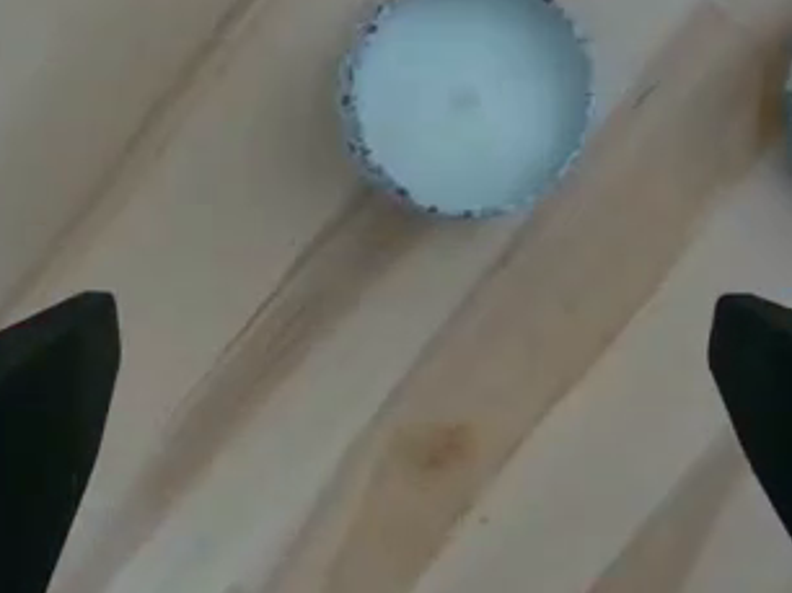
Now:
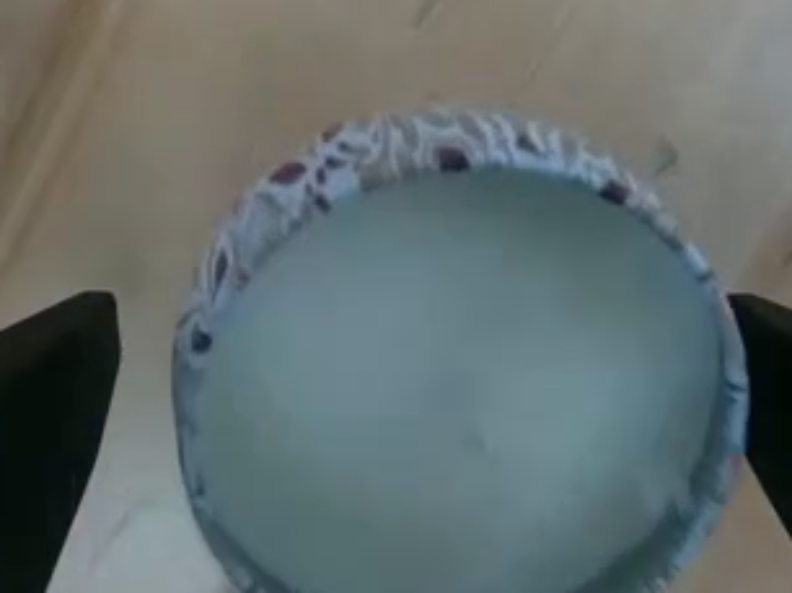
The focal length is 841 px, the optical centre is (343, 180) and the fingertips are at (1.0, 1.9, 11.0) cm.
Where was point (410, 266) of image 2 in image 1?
[457, 24]
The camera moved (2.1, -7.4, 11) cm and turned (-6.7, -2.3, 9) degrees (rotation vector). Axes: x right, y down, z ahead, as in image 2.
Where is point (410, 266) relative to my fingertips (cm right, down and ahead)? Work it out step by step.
In image 1: (457, 24)
Lens distortion: small
With the camera's turn undone = (457, 24) rotated by (6.7, 2.3, -9) degrees = (461, -101)
Disparity in y = -101 − 266 = -367 px
Pixels from centre = -101 − 180 = -281 px
Depth = (focal length × move down − pixels from centre × move ahead) ÷ disparity = (841 × (-7.4) − (-281) × 11) ÷ (-367) = (-6223.4 − (-3091)) ÷ (-367) = -3132.4 ÷ (-367) = 8.5 cm
Right of the camera = (x − centre x) × depth ÷ focal length = (410 − 343) × 8.5 ÷ 841 = 0.7 cm
Down from the camera = (y − centre y) × depth ÷ focal length = (266 − 180) × 8.5 ÷ 841 = 0.9 cm
Offset = (right, down, depth) − fingertips = (0.7, 0.9, 8.5) − (1.0, 1.9, 11.0) = (-0.3, -1.0, -2.5) cm
Would the fingertips close on that exact spot? no
